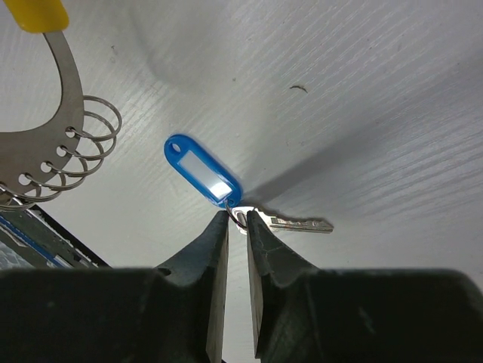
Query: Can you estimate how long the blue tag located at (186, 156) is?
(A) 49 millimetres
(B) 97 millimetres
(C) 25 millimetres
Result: A
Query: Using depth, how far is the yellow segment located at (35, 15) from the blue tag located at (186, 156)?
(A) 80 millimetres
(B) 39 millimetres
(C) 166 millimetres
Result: A
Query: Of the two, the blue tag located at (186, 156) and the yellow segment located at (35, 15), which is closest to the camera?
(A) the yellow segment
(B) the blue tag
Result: A
